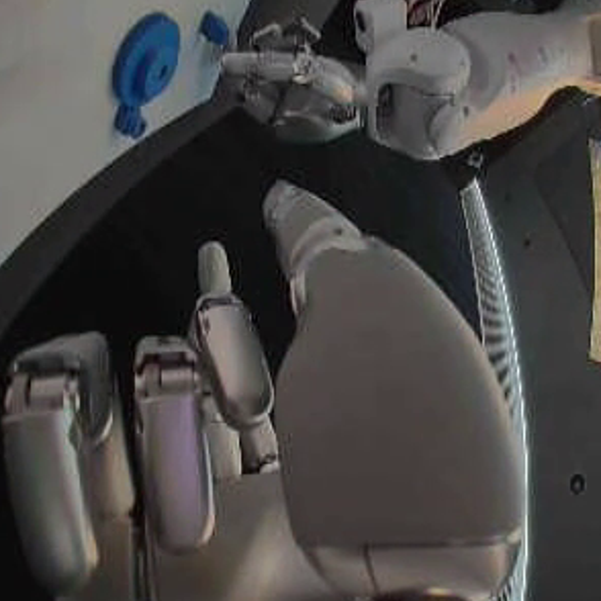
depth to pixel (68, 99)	11.0cm
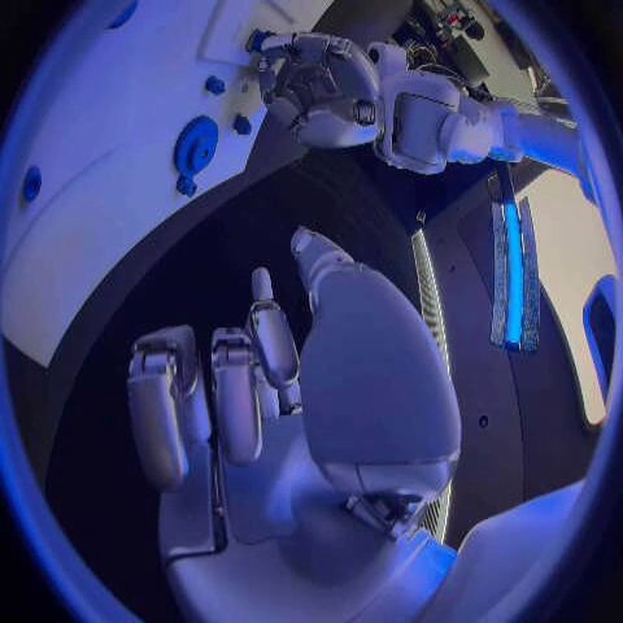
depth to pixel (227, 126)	16.7cm
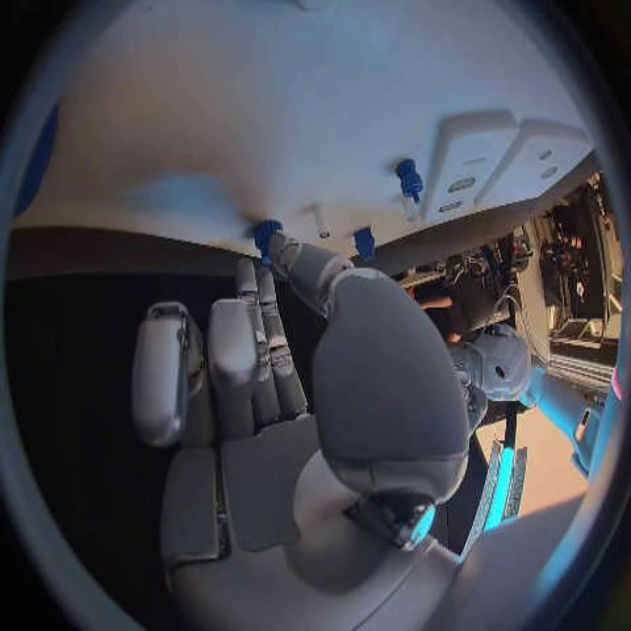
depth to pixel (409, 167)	8.2cm
